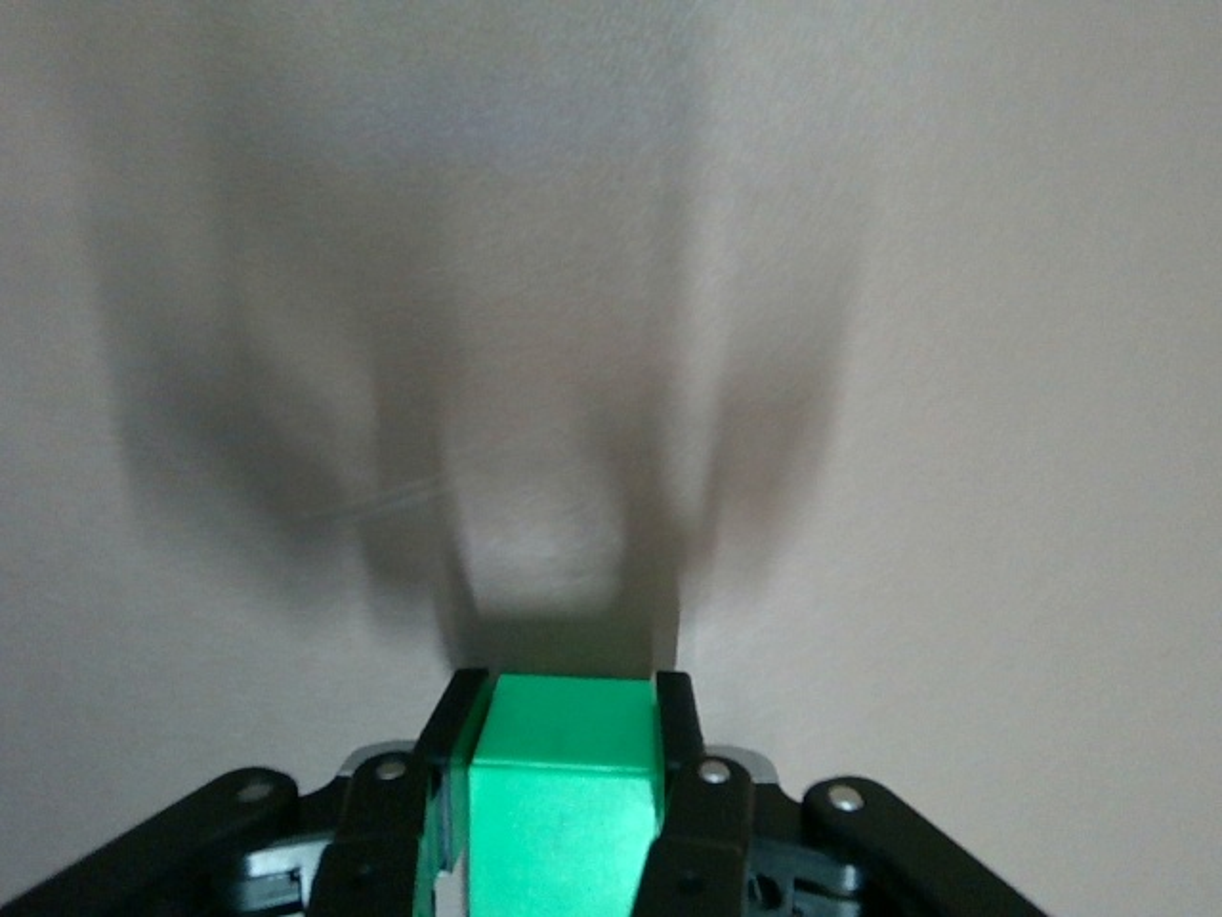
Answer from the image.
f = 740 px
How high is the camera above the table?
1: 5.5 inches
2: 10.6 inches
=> 1: 5.5 inches
